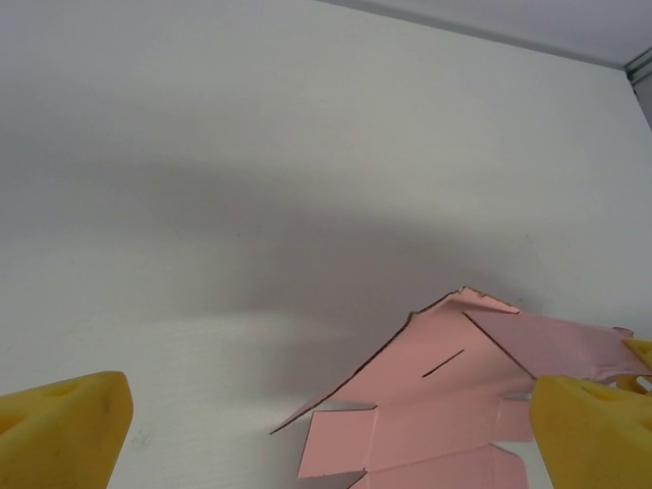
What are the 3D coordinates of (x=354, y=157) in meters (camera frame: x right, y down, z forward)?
(0.028, -0.079, 0.363)

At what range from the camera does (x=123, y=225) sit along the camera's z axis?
268 mm

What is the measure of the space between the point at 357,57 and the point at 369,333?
278mm

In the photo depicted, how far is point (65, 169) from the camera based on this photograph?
0.266 meters

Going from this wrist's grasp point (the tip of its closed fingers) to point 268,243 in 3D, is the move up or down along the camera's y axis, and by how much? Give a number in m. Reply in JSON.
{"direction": "up", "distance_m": 0.035}

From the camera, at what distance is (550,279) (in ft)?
1.346

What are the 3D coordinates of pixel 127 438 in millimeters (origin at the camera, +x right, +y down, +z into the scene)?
(-114, 113, 231)

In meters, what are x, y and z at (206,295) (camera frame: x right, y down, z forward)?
(-0.080, 0.035, 0.274)

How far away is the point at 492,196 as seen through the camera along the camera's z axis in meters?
0.417

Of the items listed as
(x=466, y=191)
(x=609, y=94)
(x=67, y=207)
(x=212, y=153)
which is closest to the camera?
(x=67, y=207)

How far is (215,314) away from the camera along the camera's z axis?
0.273 metres

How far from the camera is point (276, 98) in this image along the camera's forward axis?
0.352 meters

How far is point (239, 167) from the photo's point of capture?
1.036ft

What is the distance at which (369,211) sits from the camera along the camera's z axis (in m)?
0.350

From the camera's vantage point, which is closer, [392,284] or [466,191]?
[392,284]

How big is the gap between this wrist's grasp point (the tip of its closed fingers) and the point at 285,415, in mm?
195

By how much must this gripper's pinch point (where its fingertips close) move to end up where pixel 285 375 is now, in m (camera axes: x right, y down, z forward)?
(-0.028, 0.056, 0.184)

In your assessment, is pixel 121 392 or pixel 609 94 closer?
pixel 121 392

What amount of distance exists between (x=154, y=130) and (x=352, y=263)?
0.603 ft

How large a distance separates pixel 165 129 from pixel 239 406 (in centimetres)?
20.8

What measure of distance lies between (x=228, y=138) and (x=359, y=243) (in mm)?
137

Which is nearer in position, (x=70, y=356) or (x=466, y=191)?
(x=70, y=356)

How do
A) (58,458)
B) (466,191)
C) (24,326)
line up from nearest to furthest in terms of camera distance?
(58,458)
(24,326)
(466,191)

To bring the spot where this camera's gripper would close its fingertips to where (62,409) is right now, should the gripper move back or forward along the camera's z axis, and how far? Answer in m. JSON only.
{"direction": "back", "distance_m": 0.020}

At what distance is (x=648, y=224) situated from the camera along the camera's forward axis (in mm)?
512

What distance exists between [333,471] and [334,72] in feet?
1.119
